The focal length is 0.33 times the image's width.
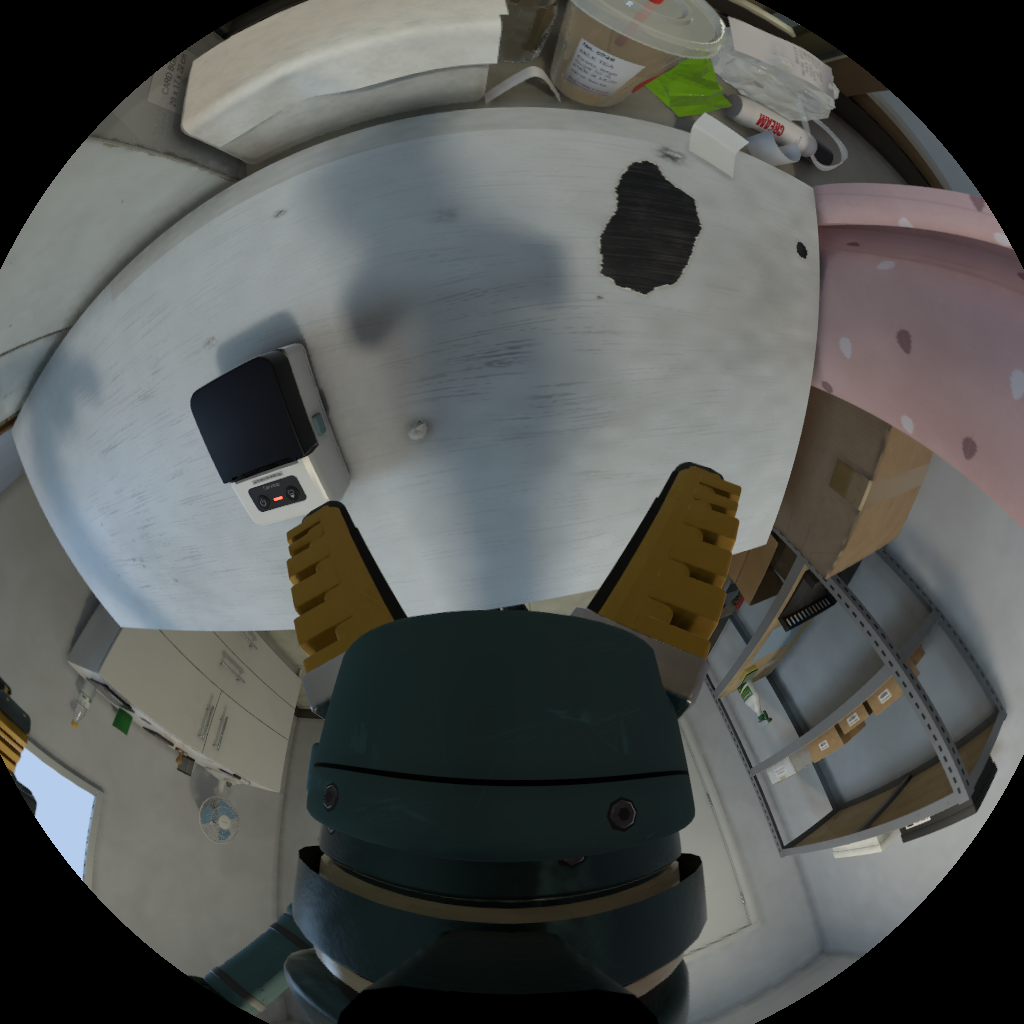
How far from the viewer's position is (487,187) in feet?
0.511

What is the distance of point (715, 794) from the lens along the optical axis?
1240mm

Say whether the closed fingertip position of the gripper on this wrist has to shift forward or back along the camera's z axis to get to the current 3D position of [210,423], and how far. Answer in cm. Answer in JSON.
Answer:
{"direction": "forward", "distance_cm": 4.4}

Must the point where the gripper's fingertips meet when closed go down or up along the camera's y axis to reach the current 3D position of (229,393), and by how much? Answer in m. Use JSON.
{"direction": "up", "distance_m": 0.077}

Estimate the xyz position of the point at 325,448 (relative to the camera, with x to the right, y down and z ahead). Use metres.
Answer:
(-0.135, -0.046, 0.219)

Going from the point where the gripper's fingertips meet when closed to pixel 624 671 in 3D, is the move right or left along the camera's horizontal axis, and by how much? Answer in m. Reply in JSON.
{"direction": "right", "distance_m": 0.017}

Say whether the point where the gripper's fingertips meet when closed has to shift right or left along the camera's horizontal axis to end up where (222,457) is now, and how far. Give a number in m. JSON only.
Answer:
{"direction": "left", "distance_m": 0.201}

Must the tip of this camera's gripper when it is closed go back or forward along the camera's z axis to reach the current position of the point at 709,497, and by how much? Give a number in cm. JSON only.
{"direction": "back", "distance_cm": 3.3}

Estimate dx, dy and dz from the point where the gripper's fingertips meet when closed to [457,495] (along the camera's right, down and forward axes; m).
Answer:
(-0.045, -0.015, 0.169)

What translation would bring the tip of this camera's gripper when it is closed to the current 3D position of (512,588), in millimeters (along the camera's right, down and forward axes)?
(2, 81, 241)

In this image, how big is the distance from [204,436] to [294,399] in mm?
79

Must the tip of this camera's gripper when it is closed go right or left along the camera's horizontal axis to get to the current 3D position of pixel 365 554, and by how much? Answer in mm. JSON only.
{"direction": "left", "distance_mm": 39}

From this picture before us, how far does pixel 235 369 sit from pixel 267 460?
6.5 cm

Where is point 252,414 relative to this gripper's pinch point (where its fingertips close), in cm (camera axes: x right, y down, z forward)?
(-16.3, -6.3, 4.9)

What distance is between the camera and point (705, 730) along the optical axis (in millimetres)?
1615

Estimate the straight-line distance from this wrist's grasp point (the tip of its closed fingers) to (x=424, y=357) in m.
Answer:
0.163

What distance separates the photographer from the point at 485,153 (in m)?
0.139

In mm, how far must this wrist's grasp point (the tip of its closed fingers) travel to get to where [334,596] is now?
64

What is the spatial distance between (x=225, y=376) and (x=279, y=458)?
0.224ft

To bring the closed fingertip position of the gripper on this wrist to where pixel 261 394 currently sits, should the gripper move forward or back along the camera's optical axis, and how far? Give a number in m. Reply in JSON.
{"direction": "forward", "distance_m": 0.044}
